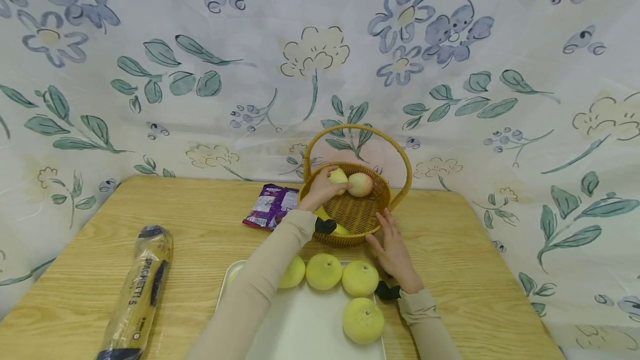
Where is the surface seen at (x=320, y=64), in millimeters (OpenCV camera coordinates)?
(-12, -248, 459)

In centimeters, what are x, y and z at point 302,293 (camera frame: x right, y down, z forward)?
(-5.0, 25.7, 48.6)

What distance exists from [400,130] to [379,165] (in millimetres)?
134

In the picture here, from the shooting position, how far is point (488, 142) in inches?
23.35

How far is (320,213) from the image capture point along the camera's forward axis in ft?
1.788

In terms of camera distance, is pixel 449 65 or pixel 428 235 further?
pixel 428 235

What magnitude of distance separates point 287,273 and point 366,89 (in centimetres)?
44.1

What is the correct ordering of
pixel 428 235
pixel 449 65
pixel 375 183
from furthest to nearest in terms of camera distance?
1. pixel 375 183
2. pixel 428 235
3. pixel 449 65

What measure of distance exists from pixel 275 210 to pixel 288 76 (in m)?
0.342

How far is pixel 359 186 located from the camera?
64.9 cm

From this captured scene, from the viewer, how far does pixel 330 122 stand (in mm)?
561

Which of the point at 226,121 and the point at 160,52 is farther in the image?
the point at 226,121

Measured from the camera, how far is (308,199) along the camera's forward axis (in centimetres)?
45.6

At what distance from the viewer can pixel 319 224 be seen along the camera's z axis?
45.4 cm

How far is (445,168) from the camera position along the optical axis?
0.677 meters

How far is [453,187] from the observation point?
2.369 feet

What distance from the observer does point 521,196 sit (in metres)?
0.544

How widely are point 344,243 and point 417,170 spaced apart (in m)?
0.328

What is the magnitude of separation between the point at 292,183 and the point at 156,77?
397mm

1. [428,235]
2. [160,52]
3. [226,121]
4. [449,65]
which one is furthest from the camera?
[428,235]

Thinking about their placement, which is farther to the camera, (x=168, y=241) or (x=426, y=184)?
(x=426, y=184)

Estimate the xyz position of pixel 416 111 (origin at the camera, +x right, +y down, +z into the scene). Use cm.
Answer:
(20.9, -17.9, 55.7)

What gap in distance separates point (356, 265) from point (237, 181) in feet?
1.441
